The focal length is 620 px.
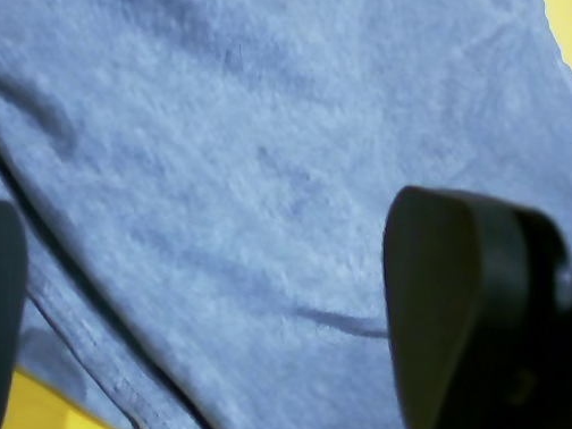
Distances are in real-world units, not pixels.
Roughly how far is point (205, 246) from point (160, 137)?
0.155 feet

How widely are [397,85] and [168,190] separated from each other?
0.583 feet

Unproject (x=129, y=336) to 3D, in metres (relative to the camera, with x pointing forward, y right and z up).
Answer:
(0.215, -0.056, -0.044)

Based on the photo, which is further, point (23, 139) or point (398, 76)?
point (398, 76)

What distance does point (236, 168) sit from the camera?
10.58 inches

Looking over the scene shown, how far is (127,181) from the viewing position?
8.94 inches

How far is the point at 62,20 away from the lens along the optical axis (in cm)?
22.5

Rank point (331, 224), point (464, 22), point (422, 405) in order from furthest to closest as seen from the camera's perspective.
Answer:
point (464, 22), point (331, 224), point (422, 405)

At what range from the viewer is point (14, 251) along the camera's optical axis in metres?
0.10

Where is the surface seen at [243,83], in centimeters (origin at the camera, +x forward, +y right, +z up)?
(28.4, -2.0, 5.8)

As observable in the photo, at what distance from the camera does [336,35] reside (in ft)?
1.11

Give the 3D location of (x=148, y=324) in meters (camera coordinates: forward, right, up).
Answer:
(0.214, -0.049, -0.039)

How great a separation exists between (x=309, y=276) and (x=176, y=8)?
0.13m

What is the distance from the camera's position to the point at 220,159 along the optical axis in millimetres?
264

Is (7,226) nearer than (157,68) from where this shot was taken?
Yes

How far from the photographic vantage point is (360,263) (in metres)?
0.31

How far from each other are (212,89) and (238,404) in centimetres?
13.4

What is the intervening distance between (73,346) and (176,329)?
4.2 centimetres

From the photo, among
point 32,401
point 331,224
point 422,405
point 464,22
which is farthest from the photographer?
point 464,22

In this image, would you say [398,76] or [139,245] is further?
[398,76]

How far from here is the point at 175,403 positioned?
22.0cm

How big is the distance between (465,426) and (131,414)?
152 millimetres

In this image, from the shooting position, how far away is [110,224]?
0.717 feet
